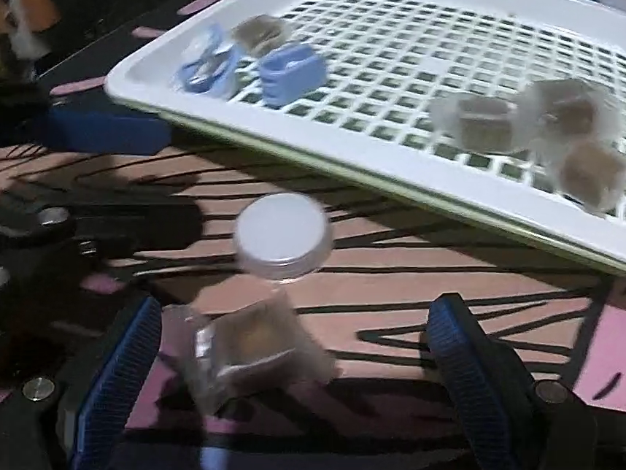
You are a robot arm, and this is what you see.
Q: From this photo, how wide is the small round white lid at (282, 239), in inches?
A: 1.5
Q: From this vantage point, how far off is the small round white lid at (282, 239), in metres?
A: 0.170
